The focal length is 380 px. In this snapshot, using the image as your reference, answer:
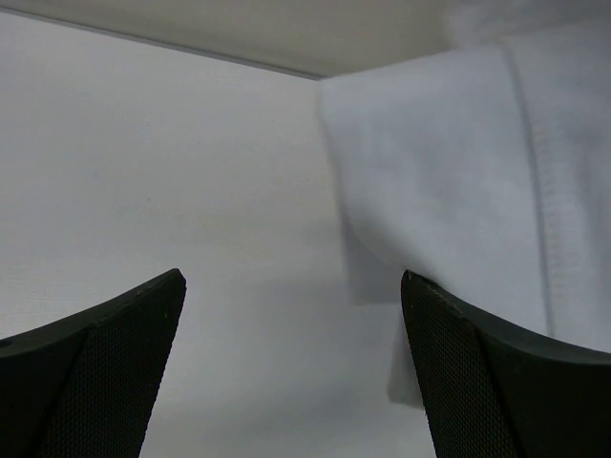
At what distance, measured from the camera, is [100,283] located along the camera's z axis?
0.384 m

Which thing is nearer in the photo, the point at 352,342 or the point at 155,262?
the point at 155,262

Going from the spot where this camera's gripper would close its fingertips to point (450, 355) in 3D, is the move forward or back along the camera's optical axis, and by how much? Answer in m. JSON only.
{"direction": "back", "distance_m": 0.053}

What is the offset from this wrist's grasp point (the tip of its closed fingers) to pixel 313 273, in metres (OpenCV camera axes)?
(0.016, 0.036, 0.336)

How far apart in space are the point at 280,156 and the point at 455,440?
48.4 centimetres

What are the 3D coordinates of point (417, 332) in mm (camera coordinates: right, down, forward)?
(37, 33, 123)

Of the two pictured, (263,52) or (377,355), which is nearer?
(377,355)

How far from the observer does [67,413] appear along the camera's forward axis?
0.075 meters

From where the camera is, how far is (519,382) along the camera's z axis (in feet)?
0.212

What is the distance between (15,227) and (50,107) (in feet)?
0.520

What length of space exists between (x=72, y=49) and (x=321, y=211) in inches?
15.43

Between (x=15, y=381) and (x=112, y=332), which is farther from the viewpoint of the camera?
(x=112, y=332)

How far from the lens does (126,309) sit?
100 mm

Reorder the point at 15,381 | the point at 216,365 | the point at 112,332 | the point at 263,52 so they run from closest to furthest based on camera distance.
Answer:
the point at 15,381 → the point at 112,332 → the point at 216,365 → the point at 263,52

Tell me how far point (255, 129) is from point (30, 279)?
33.3 centimetres

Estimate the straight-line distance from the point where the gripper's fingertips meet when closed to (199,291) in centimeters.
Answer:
29.7

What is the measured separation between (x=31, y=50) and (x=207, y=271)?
35.7 cm

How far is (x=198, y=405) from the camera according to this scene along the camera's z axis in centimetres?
37.3

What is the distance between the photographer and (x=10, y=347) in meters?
0.073

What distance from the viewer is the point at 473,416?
0.083 meters

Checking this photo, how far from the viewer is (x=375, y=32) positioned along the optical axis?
0.600m

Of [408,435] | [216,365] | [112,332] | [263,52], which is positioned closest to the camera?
[112,332]

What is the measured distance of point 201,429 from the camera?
36.5 cm

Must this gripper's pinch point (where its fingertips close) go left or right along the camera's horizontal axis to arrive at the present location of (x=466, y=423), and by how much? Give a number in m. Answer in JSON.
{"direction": "right", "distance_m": 0.043}

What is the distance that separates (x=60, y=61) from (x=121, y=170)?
0.174 meters

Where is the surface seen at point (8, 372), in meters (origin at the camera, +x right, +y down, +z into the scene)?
(-0.049, 0.023, 0.061)

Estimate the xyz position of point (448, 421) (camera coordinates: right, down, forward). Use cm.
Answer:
(3.7, 4.9, 9.7)
